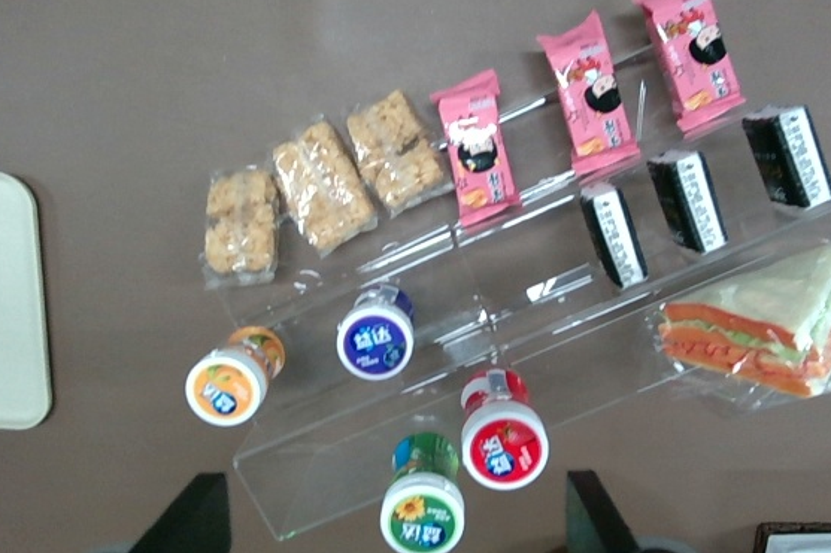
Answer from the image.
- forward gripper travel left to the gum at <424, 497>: 202 millimetres
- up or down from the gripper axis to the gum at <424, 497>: down
